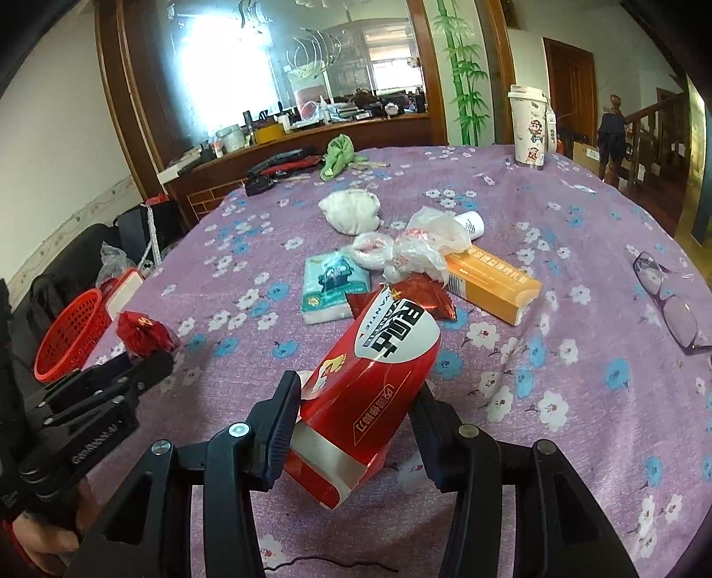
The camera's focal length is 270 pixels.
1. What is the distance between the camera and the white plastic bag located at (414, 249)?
0.183 m
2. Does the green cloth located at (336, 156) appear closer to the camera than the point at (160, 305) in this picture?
No
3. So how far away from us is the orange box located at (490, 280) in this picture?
0.182 m
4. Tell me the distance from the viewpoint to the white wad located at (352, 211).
0.298 m
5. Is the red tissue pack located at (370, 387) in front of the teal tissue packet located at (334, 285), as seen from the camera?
Yes
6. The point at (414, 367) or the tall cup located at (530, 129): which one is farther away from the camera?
The tall cup located at (530, 129)
